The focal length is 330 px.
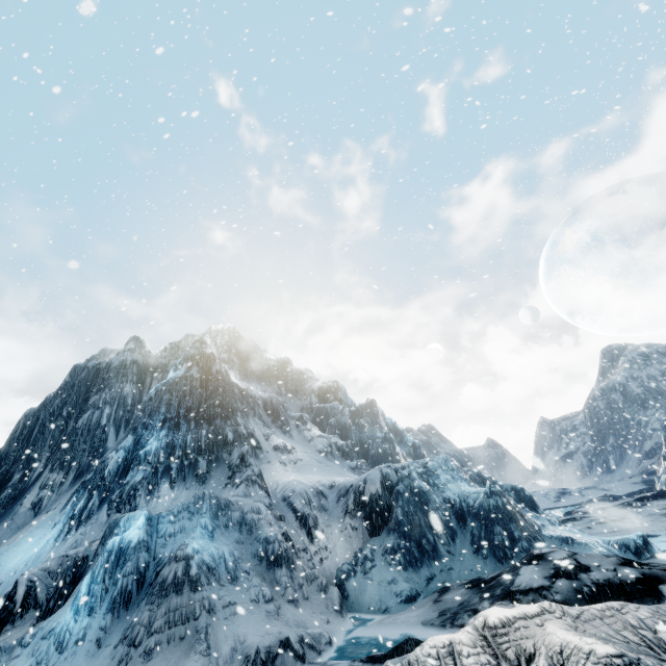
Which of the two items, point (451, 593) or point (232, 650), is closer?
point (232, 650)

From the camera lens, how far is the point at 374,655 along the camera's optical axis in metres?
7.74

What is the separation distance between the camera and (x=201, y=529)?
1216 centimetres

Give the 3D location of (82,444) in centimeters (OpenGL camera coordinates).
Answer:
(-2121, -948, -2822)

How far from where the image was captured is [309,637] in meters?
8.62

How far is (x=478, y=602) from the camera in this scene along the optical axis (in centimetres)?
943

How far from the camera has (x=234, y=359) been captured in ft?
133

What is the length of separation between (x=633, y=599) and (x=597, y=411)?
298 ft

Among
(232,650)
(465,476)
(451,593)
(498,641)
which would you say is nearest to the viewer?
(498,641)

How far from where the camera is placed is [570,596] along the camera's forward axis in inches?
327

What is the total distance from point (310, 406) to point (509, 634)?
36074 millimetres

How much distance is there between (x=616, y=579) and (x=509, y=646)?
7.51 meters

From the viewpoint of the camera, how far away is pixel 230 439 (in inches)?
934

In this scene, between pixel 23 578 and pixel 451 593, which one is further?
pixel 23 578

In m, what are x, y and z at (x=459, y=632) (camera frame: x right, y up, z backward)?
(1.53, -3.62, -4.03)

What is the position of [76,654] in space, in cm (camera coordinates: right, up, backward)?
(-702, -878, -911)

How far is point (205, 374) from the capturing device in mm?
28047

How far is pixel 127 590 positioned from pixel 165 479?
10.9 metres

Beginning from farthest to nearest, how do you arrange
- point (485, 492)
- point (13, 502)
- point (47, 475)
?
point (47, 475), point (13, 502), point (485, 492)

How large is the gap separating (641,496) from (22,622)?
1569 inches

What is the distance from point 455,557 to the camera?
13328mm

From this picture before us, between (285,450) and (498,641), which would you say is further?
(285,450)

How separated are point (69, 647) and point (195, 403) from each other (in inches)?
666
